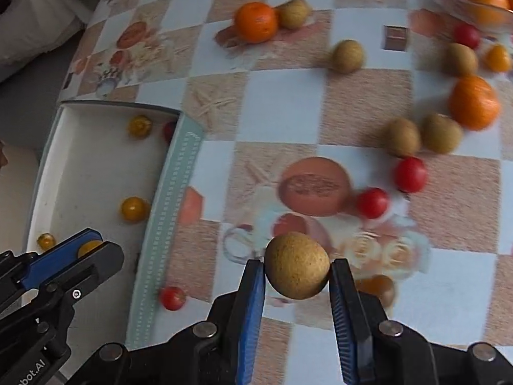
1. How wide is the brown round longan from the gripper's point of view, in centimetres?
About 2 centimeters, judging by the image.
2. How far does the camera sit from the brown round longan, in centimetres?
About 10 centimeters from the camera.
